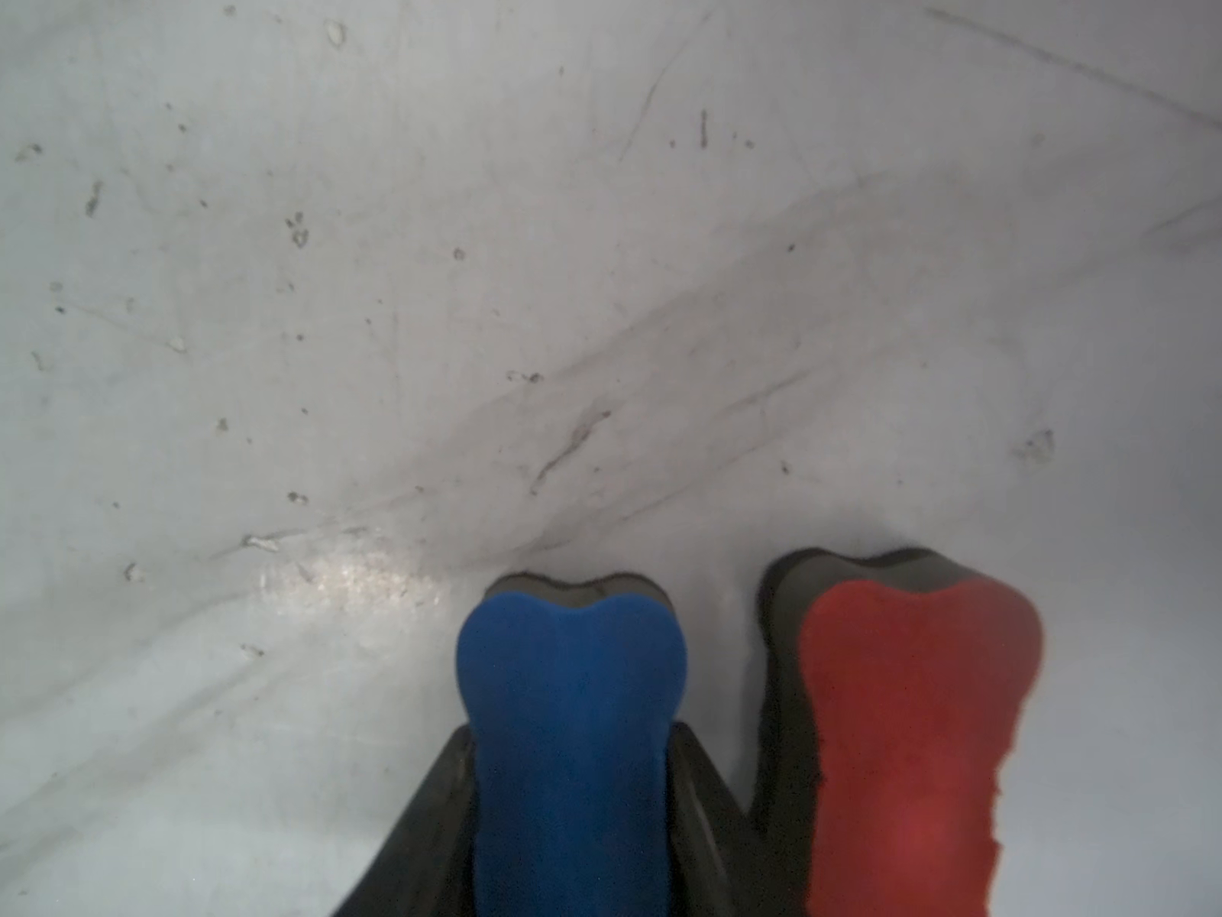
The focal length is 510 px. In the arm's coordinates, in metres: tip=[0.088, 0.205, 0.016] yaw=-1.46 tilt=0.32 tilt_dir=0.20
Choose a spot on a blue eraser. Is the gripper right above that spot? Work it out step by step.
Blue eraser: at (572, 666)
Spot straight below the gripper: (575, 752)
Gap right in the image: about 0.000 m
Gap up in the image: about 0.023 m
Image right, in the arm's axes = (cos(yaw), sin(yaw)) = (cos(-1.46), sin(-1.46)) = (0.111, -0.994)
Image up, in the arm's axes = (-sin(yaw), cos(yaw)) = (0.994, 0.111)
Move = gap right * image right + gap up * image up = 0.000 * (0.111, -0.994) + 0.023 * (0.994, 0.111) = (0.023, 0.003) m
New position = tip + move = (0.088, 0.205) + (0.023, 0.003) = (0.111, 0.208) m
Length of the move = sqrt(0.023^2 + 0.003^2) = 0.023 m
Lined up (within 0.02 m)? 0.023 >= 0.02, so no
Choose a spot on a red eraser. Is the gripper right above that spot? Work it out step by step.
Red eraser: at (906, 714)
Spot straight below the gripper: (575, 752)
Gap right in the image: about 0.050 m
Gap up in the image: about 0.017 m
Image right, in the arm's axes = (cos(yaw), sin(yaw)) = (cos(-1.46), sin(-1.46)) = (0.111, -0.994)
Image up, in the arm's axes = (-sin(yaw), cos(yaw)) = (0.994, 0.111)
Move = gap right * image right + gap up * image up = 0.050 * (0.111, -0.994) + 0.017 * (0.994, 0.111) = (0.022, -0.048) m
New position = tip + move = (0.088, 0.205) + (0.022, -0.048) = (0.110, 0.157) m
Length of the move = sqrt(0.022^2 + (-0.048)^2) = 0.053 m
Lined up (within 0.02 m)? 0.053 >= 0.02, so no
